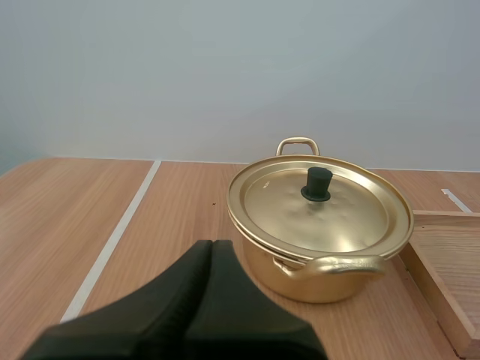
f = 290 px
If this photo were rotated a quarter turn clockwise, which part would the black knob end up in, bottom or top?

bottom

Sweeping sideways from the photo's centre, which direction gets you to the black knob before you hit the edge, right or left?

right

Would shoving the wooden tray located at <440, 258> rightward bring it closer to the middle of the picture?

no

